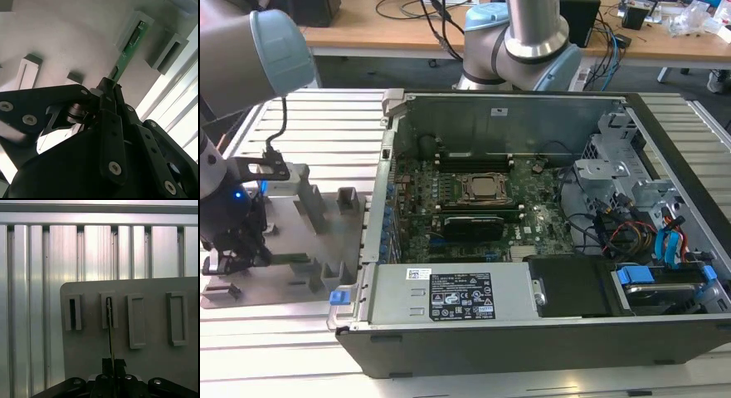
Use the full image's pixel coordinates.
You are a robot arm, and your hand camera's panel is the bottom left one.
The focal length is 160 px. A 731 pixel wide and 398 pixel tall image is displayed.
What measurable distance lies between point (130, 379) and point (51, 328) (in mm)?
111

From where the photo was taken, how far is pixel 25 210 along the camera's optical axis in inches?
7.53

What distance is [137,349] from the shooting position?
0.183 metres

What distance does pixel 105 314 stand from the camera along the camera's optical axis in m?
0.169

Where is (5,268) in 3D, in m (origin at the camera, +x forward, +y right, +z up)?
(0.188, -0.108, 0.035)

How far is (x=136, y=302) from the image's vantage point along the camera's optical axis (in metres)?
0.175

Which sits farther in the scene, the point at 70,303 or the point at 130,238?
the point at 130,238

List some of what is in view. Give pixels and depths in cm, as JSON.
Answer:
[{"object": "ribbed aluminium table", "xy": [11, 303], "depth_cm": 19.0}, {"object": "ram", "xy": [109, 332], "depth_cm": 16.3}]

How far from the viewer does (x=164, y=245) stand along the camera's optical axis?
0.633ft

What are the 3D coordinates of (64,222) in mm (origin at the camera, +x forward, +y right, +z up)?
(190, -40, 89)

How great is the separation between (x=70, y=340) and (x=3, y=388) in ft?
0.322

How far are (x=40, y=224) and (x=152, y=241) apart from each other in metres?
0.132

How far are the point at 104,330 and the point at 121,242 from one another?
0.104 metres

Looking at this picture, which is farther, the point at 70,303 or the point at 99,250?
the point at 99,250

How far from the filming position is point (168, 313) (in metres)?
0.182

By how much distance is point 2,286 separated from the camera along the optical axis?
188 mm

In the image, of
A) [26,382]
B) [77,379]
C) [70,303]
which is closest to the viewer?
[77,379]

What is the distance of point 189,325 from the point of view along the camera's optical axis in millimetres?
185
